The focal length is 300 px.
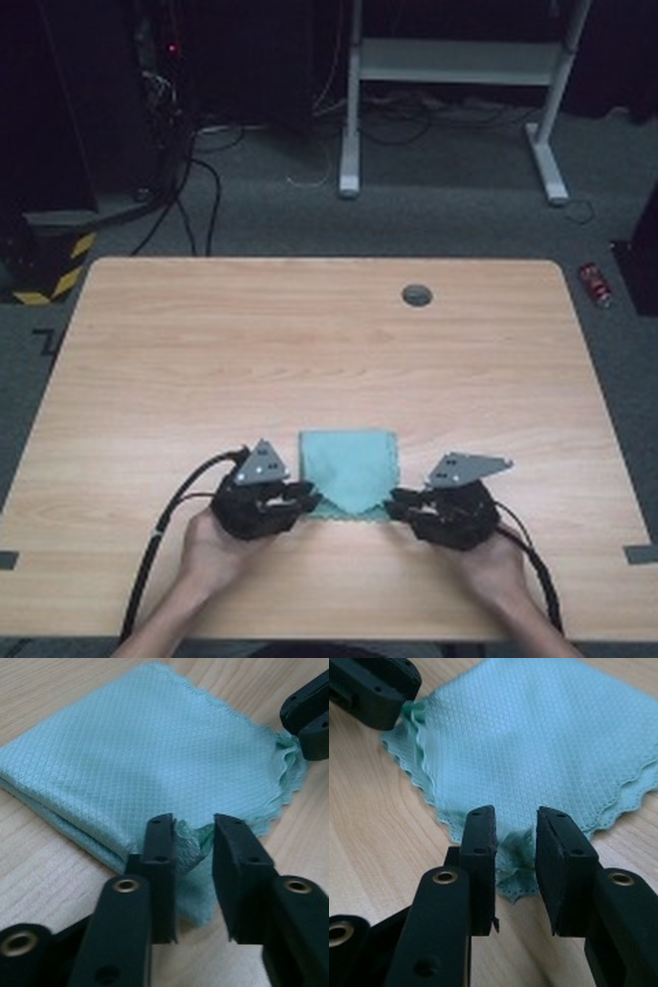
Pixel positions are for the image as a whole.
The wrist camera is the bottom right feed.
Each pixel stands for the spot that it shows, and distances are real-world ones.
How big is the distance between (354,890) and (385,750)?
0.280ft

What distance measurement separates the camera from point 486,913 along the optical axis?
75 mm

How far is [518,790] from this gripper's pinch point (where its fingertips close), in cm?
3.3

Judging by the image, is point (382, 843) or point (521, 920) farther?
point (382, 843)

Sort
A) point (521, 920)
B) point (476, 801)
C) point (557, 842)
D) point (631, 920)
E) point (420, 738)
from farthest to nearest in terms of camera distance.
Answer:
point (420, 738)
point (476, 801)
point (521, 920)
point (557, 842)
point (631, 920)

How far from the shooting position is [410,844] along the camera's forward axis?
0.136 m

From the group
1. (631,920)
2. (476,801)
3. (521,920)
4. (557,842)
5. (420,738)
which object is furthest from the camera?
(420,738)

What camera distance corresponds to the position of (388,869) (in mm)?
131

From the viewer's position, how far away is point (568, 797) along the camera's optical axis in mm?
127

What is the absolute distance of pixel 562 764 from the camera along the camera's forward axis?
146 mm

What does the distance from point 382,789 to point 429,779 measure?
0.027 meters

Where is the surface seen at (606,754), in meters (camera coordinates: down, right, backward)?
(-0.033, 0.055, -0.145)

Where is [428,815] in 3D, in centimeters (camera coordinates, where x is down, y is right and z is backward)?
(-0.4, -3.2, -14.4)

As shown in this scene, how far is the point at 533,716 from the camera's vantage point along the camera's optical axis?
0.539 ft

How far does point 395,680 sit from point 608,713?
0.364 feet

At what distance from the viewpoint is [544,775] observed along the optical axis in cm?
14.5

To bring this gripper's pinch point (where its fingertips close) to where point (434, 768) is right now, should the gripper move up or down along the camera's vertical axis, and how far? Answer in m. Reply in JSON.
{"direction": "up", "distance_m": 0.037}

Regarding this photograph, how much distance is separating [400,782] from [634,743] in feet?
0.394

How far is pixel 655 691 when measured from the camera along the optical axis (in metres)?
0.168

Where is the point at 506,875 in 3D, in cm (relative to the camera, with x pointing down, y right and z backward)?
(1.9, 0.5, -10.6)

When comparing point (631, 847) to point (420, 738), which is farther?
point (420, 738)

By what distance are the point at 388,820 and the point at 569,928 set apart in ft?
0.339

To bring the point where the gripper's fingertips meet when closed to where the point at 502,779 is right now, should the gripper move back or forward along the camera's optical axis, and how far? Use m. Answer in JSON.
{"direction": "forward", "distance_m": 0.032}

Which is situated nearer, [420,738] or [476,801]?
[476,801]

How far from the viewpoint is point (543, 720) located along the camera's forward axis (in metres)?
0.162

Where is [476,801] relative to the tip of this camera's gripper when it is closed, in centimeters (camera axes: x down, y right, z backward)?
(-1.8, -1.6, -2.4)

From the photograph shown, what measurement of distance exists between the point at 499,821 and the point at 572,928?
0.059 metres
